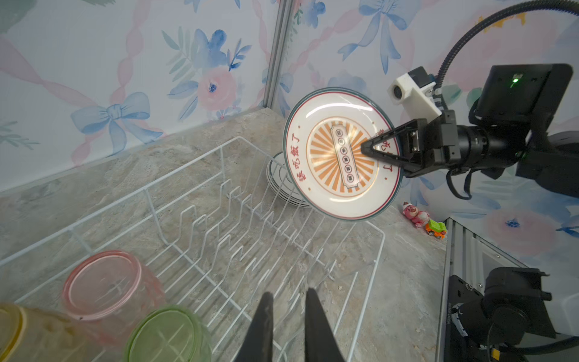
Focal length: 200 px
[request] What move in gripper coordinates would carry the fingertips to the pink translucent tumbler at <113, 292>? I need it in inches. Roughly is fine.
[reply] Left: 7 inches, down: 4 inches, forward: 3 inches
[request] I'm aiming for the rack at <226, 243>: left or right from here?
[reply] Left
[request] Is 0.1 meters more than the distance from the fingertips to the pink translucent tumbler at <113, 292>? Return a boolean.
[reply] False
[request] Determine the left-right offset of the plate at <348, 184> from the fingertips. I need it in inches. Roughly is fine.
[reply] Right: 4 inches
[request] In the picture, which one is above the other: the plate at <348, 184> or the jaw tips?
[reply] The plate at <348, 184>
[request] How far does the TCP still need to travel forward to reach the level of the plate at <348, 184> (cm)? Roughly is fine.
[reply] 19 centimeters
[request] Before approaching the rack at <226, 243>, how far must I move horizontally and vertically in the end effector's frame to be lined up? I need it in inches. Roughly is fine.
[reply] Left: 4 inches, down: 7 inches
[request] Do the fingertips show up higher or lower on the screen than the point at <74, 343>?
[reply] Higher
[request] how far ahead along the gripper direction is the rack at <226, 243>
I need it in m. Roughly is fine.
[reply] 0.24 meters
